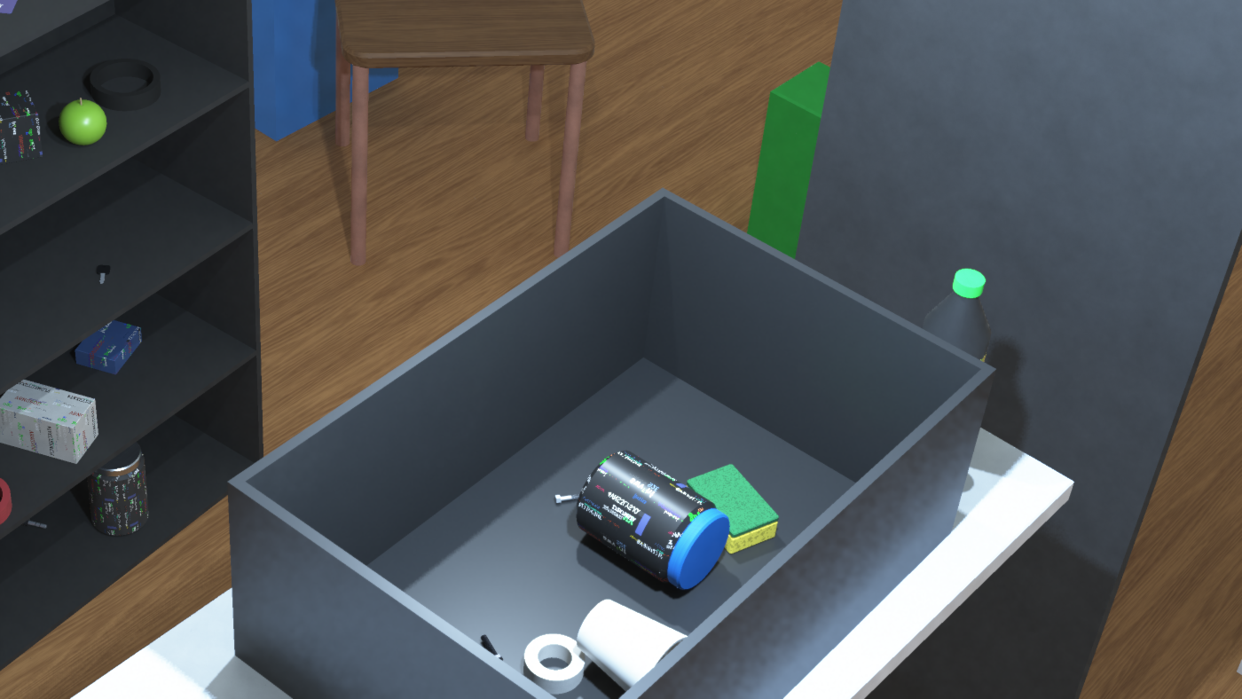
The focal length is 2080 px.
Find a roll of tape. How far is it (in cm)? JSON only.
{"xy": [555, 650], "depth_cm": 191.8}
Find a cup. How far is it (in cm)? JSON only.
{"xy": [624, 642], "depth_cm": 185.7}
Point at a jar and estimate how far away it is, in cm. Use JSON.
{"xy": [652, 520], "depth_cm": 196.0}
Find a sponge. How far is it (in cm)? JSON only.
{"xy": [737, 506], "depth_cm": 205.6}
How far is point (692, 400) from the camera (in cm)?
221.5
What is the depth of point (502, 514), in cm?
206.0
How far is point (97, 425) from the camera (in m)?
3.054
